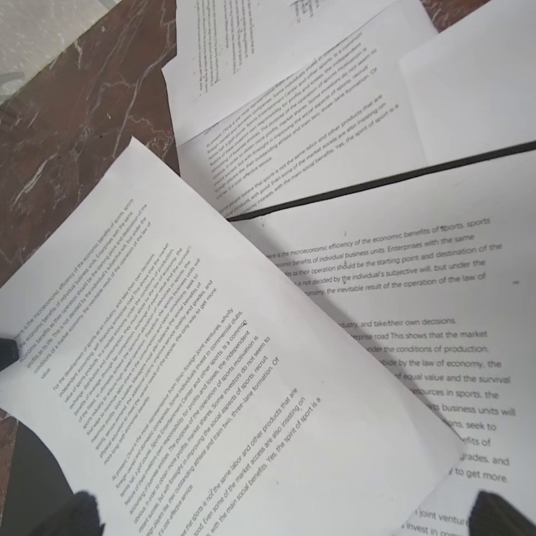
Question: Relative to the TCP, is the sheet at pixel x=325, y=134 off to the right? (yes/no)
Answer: Yes

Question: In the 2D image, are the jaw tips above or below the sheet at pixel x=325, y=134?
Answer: Below

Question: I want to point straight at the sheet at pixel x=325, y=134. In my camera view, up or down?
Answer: up

